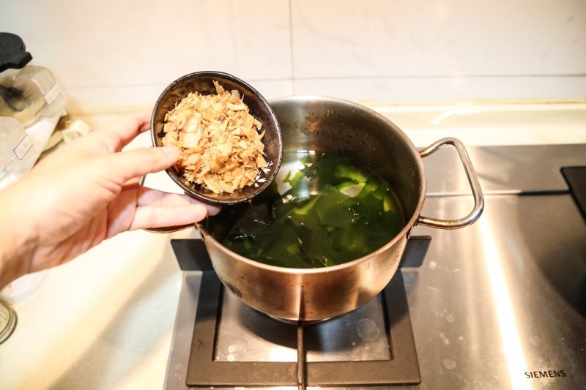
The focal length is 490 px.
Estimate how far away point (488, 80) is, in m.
0.633
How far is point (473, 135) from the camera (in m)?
0.657
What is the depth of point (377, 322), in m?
0.477
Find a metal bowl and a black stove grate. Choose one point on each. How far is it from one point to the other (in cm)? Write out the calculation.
Metal bowl: at (255, 110), depth ~ 46.7 cm
Black stove grate: at (289, 369), depth ~ 44.4 cm
Offset across the image ~ 24.0 cm
Depth offset = 46.7 - 44.4 = 2.3 cm
Total distance = sqrt(offset across the image**2 + depth offset**2) = sqrt(24.0**2 + 2.3**2) = 24.1 cm
